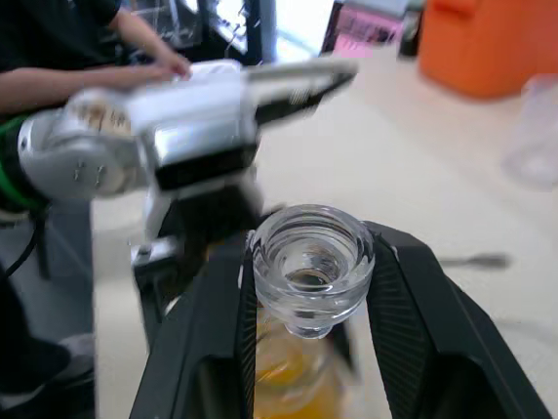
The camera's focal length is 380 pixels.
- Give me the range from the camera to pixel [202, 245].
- 16.4 cm.
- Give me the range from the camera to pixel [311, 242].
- 9.8 cm.
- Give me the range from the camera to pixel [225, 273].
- 7.2 cm.
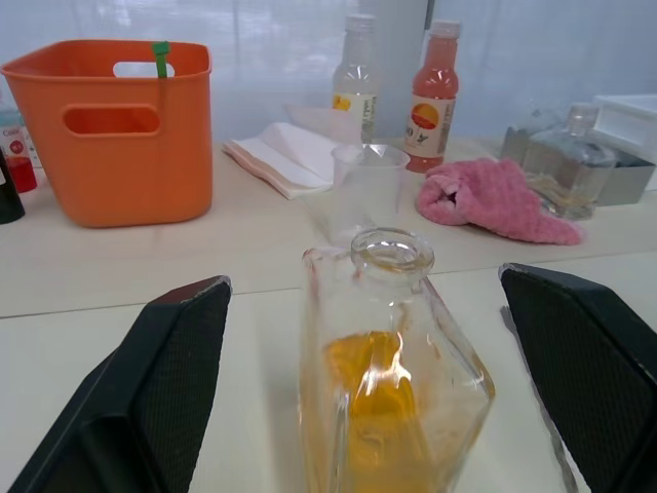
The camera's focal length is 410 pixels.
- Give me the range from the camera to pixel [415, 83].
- 54.5 cm.
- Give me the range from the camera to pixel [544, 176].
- 47.8 cm.
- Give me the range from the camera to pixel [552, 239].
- 42.7 cm.
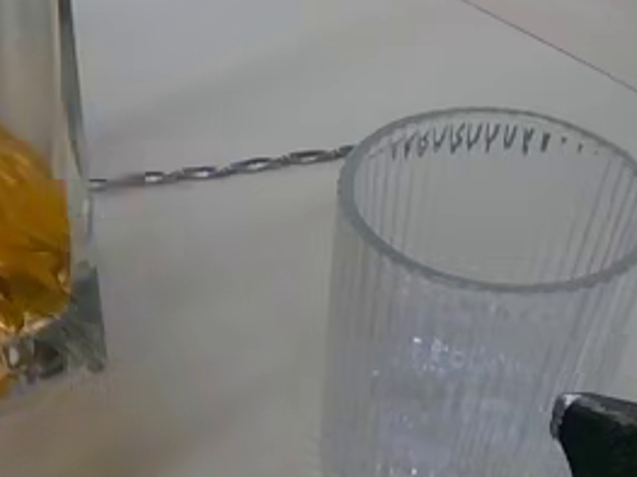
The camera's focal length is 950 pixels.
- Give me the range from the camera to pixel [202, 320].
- 31.7 cm.
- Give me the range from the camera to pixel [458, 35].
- 47.6 cm.
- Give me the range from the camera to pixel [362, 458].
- 24.7 cm.
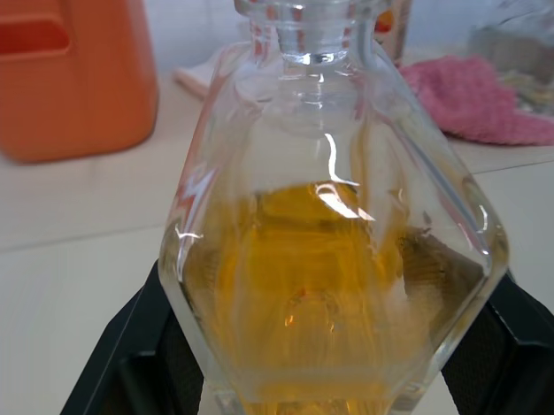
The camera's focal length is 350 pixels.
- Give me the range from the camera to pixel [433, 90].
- 35.5 cm.
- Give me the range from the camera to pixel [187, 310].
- 6.5 cm.
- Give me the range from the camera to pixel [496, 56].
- 39.4 cm.
